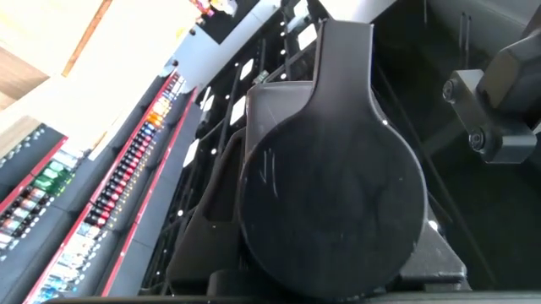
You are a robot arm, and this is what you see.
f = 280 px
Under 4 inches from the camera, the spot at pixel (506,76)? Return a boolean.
False

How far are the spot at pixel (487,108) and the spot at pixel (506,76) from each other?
approx 1.0 inches

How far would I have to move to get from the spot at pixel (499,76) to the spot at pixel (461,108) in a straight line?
Around 1.3 inches.

